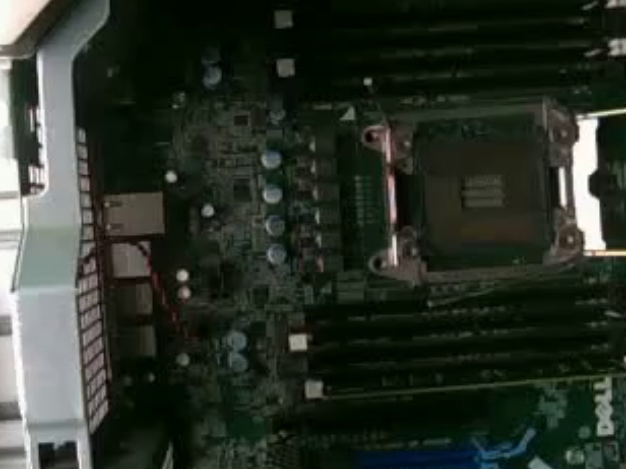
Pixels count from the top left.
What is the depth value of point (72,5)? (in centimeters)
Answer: 20.9 centimeters
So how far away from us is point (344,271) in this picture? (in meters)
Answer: 0.354 meters
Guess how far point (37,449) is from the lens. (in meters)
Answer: 0.200 meters
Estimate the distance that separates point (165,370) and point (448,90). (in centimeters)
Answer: 17.4 centimeters
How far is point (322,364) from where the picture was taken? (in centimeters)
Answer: 34.4 centimeters
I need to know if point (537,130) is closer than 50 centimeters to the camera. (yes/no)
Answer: yes
